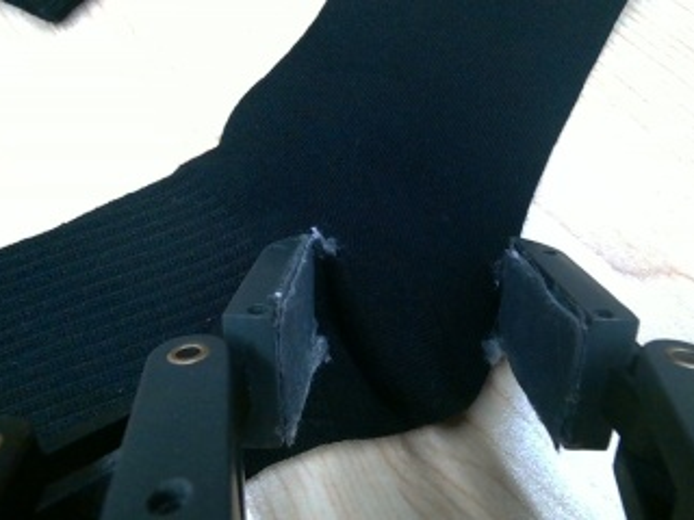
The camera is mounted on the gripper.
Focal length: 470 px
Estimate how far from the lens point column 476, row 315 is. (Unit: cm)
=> 9.5
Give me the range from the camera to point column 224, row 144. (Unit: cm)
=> 13.0
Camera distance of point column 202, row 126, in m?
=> 0.134
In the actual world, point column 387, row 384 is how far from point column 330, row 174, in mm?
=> 53
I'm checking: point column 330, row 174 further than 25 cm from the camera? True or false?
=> False.
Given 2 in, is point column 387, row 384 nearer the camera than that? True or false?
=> False.
